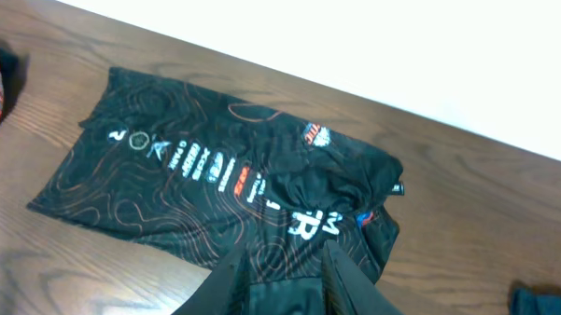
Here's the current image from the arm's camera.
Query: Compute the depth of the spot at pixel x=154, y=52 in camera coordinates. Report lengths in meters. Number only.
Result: 0.728
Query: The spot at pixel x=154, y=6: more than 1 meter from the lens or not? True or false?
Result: false
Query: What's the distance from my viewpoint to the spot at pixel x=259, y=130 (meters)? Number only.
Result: 0.638
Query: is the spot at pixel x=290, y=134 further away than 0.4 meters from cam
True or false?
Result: true
